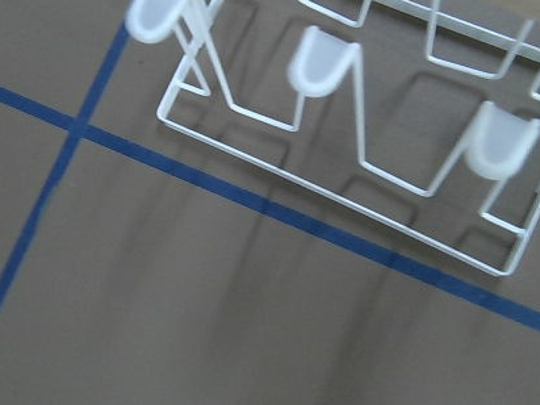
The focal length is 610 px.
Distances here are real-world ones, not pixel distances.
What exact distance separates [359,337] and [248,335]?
6.5 centimetres

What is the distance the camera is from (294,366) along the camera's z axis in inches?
14.16

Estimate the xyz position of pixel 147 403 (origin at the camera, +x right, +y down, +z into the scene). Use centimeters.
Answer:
(-7.4, 12.1, 36.5)

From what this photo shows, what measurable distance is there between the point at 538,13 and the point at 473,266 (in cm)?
18.5

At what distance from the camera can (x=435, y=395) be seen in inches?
13.76

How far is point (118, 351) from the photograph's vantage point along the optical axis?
14.65 inches

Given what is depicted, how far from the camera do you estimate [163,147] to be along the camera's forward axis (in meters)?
0.39

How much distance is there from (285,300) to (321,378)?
49mm

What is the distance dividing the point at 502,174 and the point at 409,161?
0.534 ft

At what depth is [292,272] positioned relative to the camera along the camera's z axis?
0.37 meters

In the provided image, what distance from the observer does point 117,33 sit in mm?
405

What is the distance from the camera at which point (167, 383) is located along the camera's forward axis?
366mm

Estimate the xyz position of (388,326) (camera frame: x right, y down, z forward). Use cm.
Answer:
(6.8, 7.2, 35.8)

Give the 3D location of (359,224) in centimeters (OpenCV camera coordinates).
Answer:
(5.3, 1.3, 36.8)

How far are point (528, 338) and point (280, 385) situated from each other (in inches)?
5.61

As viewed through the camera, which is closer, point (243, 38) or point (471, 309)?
point (471, 309)

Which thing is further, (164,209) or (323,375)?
(164,209)

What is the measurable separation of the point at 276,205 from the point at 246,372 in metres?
0.10

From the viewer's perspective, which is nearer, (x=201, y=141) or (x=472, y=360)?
(x=472, y=360)

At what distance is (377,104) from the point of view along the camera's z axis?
0.38m

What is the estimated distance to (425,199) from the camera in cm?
36.5
